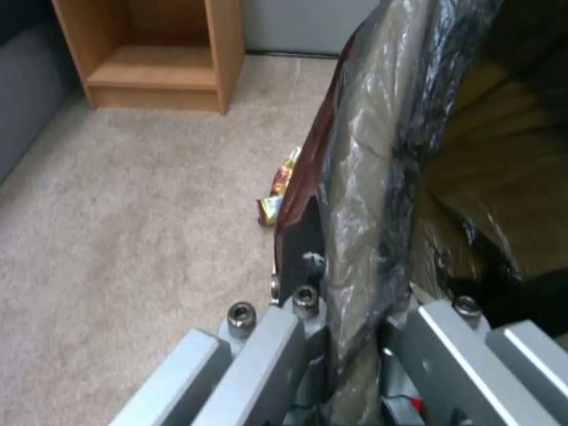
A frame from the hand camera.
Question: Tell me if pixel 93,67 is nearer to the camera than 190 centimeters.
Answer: yes

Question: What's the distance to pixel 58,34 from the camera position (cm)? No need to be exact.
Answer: approximately 88 centimeters

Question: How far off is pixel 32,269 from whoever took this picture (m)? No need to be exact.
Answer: approximately 0.59 meters

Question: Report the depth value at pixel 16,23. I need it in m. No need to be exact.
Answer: approximately 0.73 meters

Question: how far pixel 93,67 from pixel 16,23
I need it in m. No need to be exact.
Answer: approximately 0.18 meters

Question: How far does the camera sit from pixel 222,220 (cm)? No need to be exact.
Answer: approximately 66 centimeters

